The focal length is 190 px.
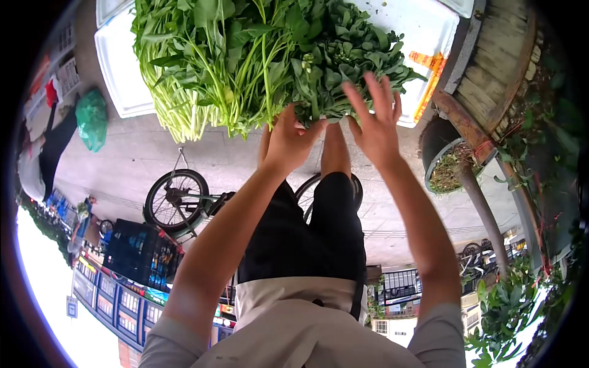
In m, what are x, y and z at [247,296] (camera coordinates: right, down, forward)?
(-0.140, 0.281, 0.403)

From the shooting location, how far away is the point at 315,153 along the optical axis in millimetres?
1143

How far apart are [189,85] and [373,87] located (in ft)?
1.169

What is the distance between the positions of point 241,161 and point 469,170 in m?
1.371

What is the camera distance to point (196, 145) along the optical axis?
1.106 metres

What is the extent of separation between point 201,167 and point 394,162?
1301 millimetres

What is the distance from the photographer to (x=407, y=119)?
54.8 cm

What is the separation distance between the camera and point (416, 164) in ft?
3.809

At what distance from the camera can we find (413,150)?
3.478 feet

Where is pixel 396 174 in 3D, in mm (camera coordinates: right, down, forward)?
(182, -21, 339)

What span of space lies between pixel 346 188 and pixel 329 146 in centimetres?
22.7

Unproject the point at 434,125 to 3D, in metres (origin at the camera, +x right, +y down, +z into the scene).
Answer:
(0.721, -0.328, 0.818)

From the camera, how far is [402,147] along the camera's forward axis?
103.1 cm

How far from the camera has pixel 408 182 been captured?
0.330 m

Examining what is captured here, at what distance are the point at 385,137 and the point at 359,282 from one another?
342 mm

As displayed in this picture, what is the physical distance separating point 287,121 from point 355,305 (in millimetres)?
447

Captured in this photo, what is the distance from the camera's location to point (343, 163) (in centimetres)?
63.7

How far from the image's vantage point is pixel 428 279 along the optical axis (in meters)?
0.259
